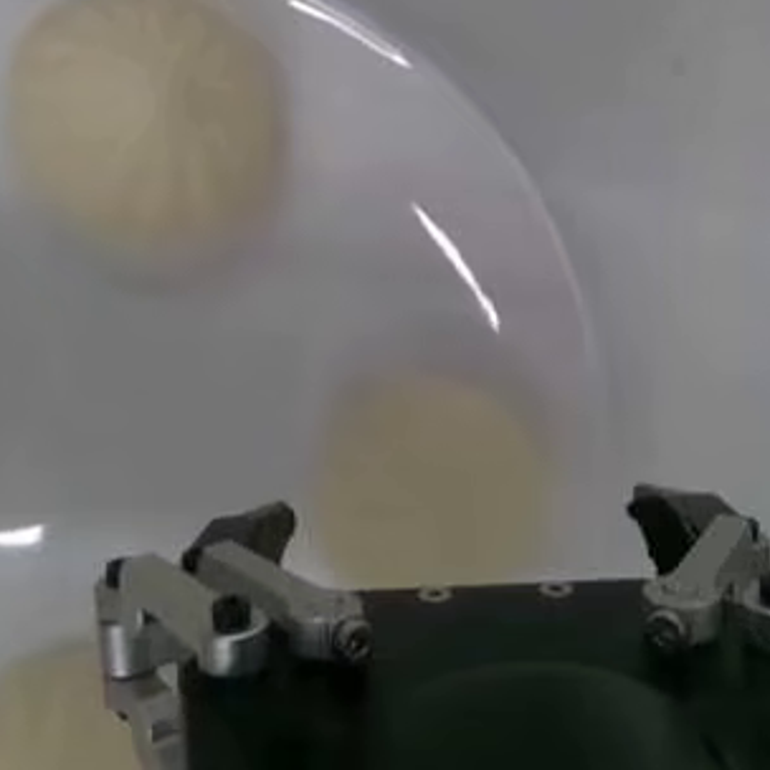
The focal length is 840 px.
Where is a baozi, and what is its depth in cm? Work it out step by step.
Pixel: (429, 479)
Opposite edges: (320, 481), (550, 481)
Size in pixels = 550 - 320 = 230 px
Physical size: about 8.6 cm
Distance from the camera = focal length * physical size / size in pixels = 840 * 8.6 / 230 = 31.4 cm
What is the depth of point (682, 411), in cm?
34.0
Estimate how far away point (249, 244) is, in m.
0.279
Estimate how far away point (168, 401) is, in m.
0.269
